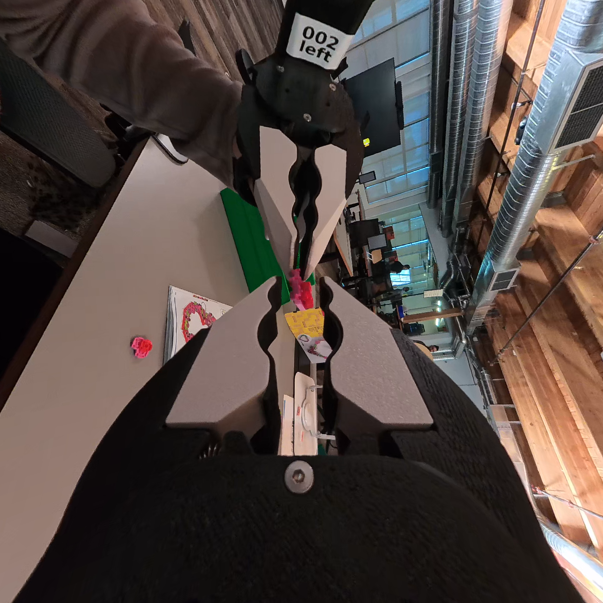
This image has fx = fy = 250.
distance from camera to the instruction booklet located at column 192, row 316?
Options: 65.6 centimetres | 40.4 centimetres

40.4 centimetres

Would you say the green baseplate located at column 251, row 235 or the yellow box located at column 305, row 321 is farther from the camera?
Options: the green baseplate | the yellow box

the yellow box

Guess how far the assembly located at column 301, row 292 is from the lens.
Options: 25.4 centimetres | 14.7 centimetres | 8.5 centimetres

14.7 centimetres

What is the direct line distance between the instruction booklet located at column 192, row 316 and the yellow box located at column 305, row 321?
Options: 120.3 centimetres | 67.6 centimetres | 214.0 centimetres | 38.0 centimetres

38.0 centimetres

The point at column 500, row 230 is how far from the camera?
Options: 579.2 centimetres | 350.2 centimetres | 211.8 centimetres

350.2 centimetres

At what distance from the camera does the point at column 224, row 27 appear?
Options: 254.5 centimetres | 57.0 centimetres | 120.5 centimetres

254.5 centimetres

